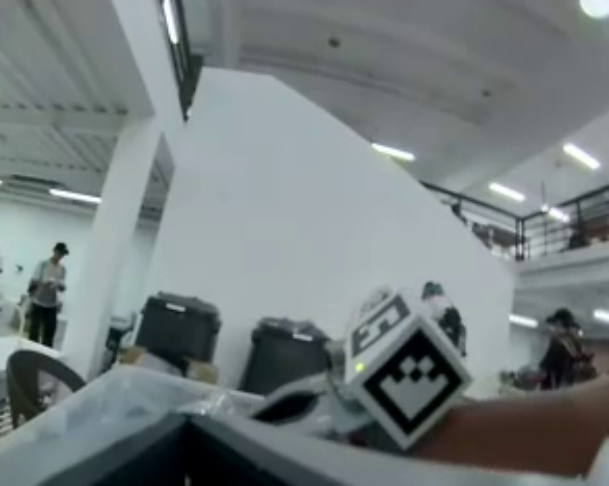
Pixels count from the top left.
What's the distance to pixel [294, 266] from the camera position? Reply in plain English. Its depth is about 3.07m.
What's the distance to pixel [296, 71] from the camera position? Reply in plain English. Its depth is about 6.32m.
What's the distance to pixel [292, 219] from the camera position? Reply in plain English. Its depth is about 3.16m.
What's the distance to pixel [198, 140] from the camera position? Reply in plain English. Its depth is about 3.10m.
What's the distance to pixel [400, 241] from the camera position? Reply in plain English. Its depth is about 3.49m.
